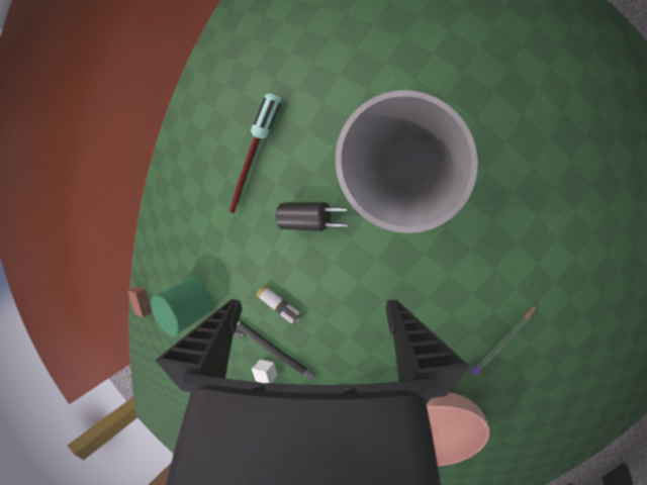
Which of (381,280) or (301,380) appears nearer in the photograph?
(381,280)

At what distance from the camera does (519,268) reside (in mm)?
182

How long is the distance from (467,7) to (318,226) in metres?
0.23

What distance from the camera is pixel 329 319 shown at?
0.26 meters

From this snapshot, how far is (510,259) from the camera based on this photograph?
0.18m

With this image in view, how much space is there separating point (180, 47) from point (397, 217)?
0.57m

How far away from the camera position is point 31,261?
334 mm

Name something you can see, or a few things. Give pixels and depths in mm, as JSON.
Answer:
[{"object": "screwdriver", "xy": [259, 132], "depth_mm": 221}, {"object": "block", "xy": [264, 371], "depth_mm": 294}, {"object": "cup", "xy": [406, 162], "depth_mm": 194}, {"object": "bowl", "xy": [456, 428], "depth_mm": 229}, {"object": "battery", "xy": [278, 304], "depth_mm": 265}, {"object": "pencil", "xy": [503, 342], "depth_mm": 193}]

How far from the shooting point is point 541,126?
147 millimetres

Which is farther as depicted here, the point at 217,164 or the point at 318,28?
the point at 217,164

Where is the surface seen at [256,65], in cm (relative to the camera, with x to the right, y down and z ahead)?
(-6.7, -17.7, 22.0)

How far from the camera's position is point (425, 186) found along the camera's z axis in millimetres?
194

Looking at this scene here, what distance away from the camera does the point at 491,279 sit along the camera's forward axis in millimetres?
193

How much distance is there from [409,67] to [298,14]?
123 millimetres

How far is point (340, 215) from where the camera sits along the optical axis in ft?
0.76

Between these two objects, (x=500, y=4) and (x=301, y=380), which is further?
(x=301, y=380)

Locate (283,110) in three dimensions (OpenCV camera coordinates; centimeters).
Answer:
(-3.7, -12.1, 22.4)

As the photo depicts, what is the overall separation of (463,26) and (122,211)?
0.75m
